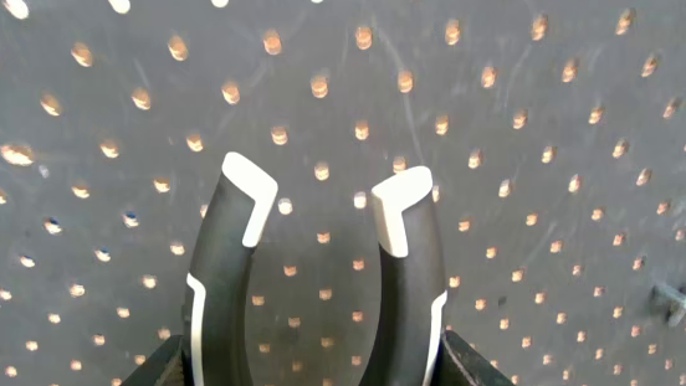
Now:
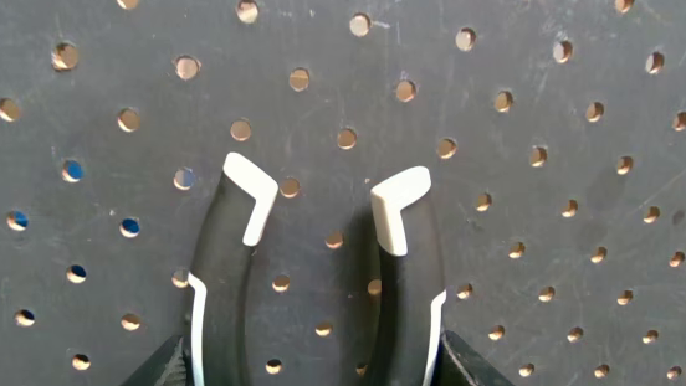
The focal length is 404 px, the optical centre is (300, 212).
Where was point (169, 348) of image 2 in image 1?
on the gripper
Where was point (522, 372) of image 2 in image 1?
out of view
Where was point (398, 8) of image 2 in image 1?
[274, 223]
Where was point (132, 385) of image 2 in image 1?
on the gripper
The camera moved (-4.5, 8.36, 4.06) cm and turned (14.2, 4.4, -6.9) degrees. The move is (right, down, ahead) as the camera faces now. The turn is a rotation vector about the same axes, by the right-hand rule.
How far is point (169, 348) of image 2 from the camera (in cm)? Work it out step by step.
Same point in image 1: it moves with the camera, so can't triangulate
Estimated depth ≈ 8.8 cm
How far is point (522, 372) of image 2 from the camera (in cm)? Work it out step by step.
Same point in image 1: out of view, so can't triangulate
Estimated depth ≈ 12.4 cm
